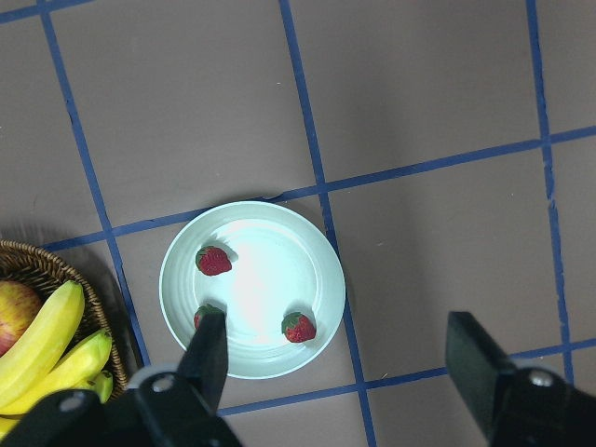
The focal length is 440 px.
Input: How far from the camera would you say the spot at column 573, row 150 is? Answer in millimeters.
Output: 453 mm
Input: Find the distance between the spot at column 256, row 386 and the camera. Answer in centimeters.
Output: 50.6 cm
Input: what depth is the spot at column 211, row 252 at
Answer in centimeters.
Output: 44.6 cm
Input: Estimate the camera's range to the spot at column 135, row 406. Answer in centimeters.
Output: 9.6 cm
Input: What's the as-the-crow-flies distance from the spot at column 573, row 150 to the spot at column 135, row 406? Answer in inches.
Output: 19.3 in
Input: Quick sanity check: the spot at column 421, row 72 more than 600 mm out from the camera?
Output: nope
